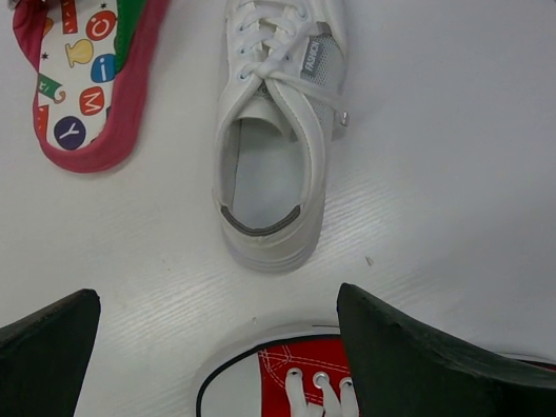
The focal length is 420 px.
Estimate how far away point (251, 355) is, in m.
0.267
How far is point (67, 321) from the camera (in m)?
0.121
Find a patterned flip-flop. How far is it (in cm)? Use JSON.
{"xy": [87, 39], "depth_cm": 31.0}
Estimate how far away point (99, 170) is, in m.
0.325
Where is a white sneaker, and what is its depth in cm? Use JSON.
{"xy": [279, 116], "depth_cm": 25.2}
